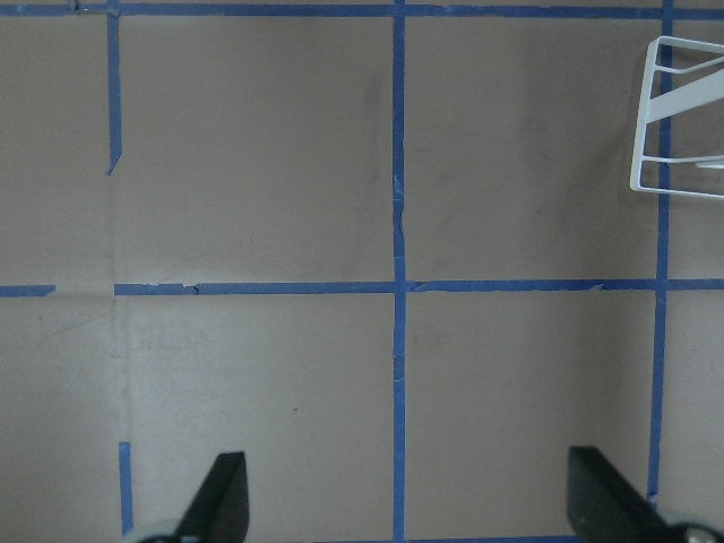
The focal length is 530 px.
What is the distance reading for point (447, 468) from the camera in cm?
48.2

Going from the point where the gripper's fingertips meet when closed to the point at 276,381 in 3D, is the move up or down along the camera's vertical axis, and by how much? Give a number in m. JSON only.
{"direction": "down", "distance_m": 0.041}

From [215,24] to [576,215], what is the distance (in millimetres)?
355

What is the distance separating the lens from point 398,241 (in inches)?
18.34

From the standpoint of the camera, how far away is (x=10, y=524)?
1.549ft

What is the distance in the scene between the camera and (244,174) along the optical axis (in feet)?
1.50

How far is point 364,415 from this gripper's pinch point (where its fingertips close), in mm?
324

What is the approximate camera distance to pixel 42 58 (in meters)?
0.45

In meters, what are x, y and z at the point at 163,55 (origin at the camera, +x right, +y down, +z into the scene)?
(-0.171, -0.184, 0.448)

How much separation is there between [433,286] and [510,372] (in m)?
0.11

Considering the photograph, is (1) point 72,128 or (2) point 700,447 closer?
(1) point 72,128

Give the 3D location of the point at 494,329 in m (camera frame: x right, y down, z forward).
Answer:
(0.118, 0.052, 0.474)

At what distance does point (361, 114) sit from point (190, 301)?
0.22 metres

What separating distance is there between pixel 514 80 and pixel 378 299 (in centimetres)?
22.5

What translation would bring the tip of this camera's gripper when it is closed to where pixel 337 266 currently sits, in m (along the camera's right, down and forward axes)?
(-0.035, -0.062, 0.306)

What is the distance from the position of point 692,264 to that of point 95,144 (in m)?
0.54

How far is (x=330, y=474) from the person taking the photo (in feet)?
1.57

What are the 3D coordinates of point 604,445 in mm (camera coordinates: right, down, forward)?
(222, 160, 485)

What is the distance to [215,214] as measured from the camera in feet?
1.51

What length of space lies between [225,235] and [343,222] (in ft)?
0.34

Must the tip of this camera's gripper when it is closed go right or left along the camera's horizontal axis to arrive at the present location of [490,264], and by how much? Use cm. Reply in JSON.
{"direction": "right", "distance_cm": 10.1}

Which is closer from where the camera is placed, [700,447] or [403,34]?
[403,34]

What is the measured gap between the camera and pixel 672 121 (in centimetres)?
46.6

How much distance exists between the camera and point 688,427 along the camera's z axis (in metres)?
0.49
